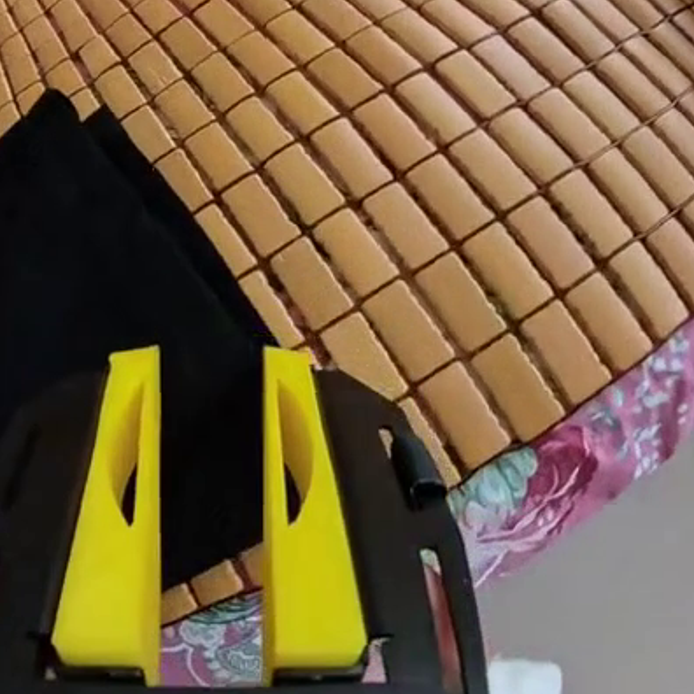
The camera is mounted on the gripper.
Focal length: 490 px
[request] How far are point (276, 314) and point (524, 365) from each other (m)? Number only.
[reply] 0.116
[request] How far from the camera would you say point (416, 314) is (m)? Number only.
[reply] 0.225
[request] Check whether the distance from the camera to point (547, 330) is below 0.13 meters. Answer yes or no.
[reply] no
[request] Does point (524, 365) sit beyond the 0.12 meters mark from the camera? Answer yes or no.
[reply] yes
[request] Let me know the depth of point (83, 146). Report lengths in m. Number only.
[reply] 0.252
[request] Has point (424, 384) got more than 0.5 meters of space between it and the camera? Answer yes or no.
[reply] no
